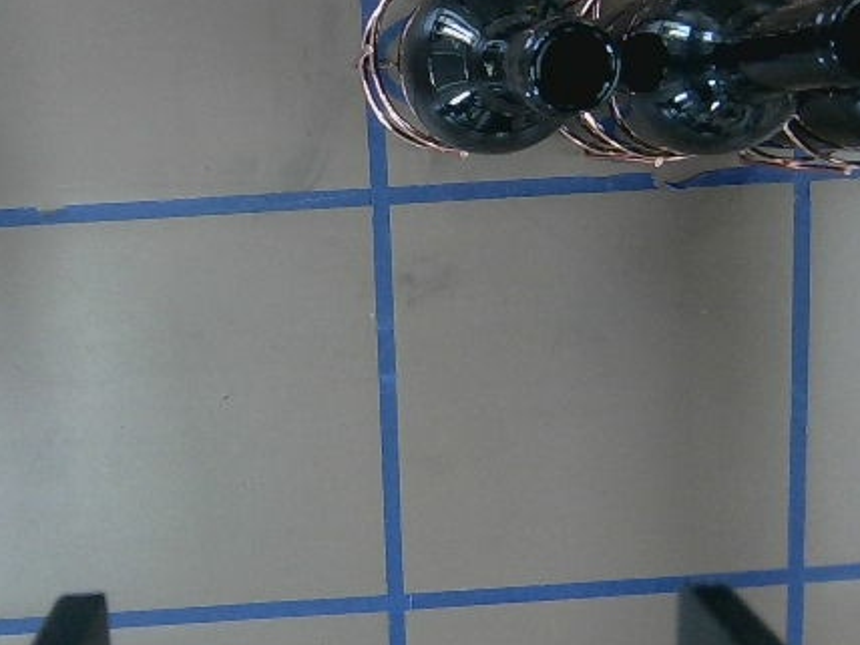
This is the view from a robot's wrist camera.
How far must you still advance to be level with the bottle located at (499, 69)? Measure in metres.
0.159 m along the approach axis.
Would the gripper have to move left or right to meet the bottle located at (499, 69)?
Right, judging by the image.
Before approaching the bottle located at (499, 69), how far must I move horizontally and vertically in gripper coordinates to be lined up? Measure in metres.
Move 0.047 m to the right and 0.105 m up.
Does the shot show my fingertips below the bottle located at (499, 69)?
Yes.
